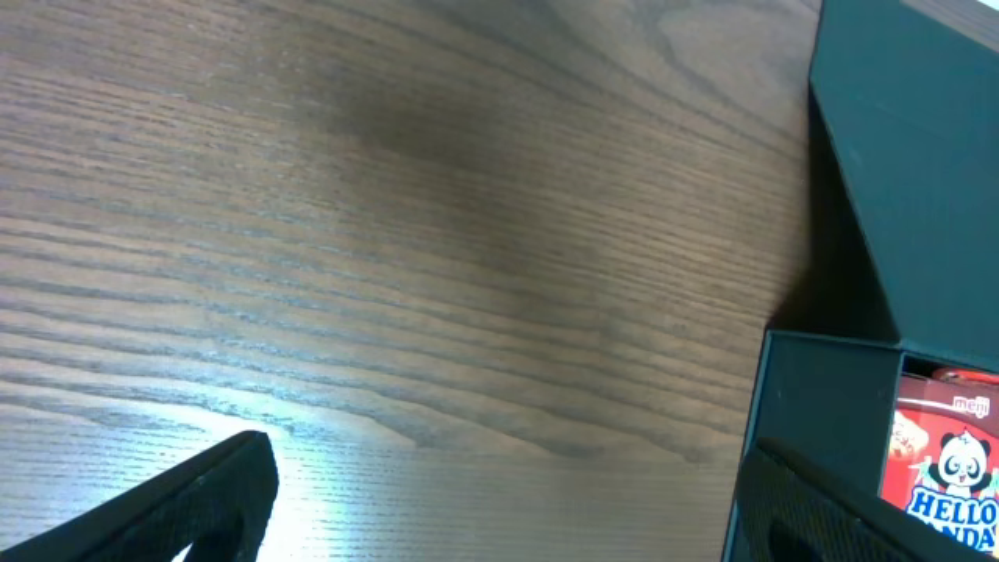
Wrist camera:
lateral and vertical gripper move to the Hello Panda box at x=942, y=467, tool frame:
right by 21.2 centimetres and down by 11.5 centimetres
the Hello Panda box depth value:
24.2 centimetres
